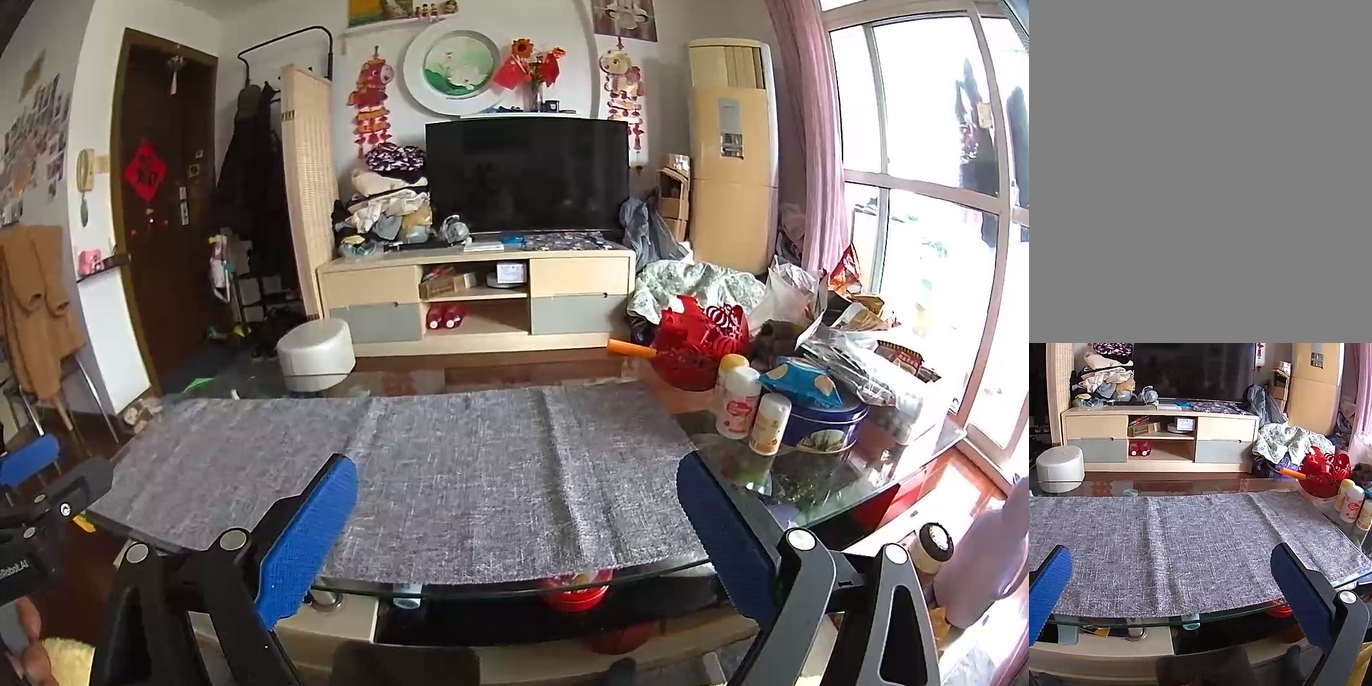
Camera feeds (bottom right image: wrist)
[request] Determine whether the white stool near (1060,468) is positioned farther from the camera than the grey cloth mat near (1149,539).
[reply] Yes
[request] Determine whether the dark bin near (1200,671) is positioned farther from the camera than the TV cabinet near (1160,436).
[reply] No
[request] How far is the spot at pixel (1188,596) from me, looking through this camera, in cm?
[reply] 40.4 centimetres
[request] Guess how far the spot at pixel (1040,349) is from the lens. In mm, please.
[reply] 1340 millimetres
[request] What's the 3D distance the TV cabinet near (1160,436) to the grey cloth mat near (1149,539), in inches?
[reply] 53.1 inches
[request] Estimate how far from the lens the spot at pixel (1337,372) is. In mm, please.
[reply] 1596 millimetres
